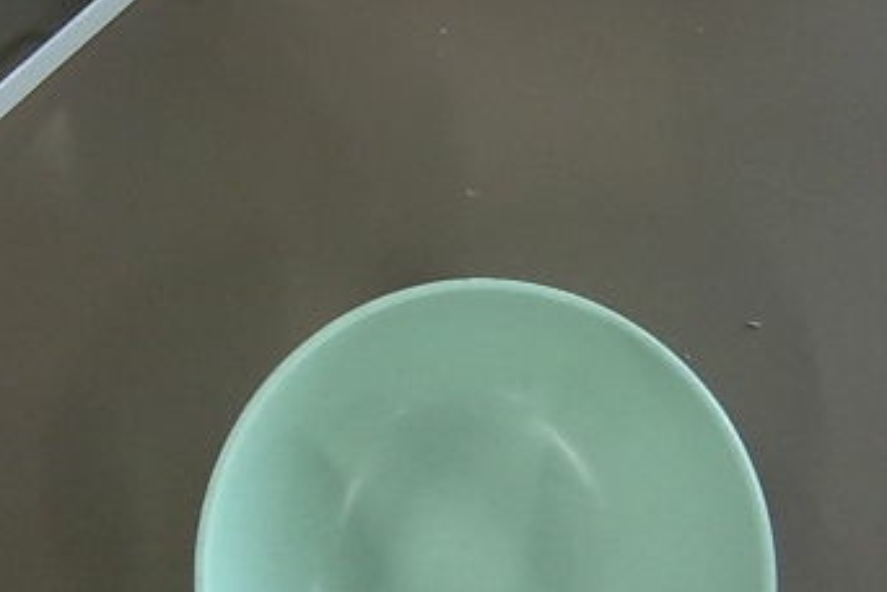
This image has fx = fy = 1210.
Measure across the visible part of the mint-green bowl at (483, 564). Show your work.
True size: about 13.5 cm
Opposite edges: (195, 562), (776, 562)
Size in the image = 776 - 195 = 581 px
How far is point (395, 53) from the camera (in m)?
0.370
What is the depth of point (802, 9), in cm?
37.8
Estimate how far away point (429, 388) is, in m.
0.328
